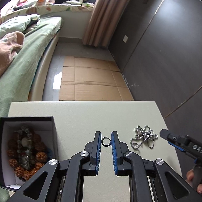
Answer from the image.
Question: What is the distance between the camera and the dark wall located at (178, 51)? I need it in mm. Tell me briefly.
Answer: Estimated at 473 mm.

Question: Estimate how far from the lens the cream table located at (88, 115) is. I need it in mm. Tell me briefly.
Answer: I'd say 223 mm.

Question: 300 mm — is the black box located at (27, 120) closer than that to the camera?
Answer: yep

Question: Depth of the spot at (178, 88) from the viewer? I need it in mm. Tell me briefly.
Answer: Depth: 512 mm.

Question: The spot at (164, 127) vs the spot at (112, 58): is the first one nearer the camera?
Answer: yep

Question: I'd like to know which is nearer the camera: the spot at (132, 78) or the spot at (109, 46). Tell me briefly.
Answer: The spot at (132, 78) is closest.

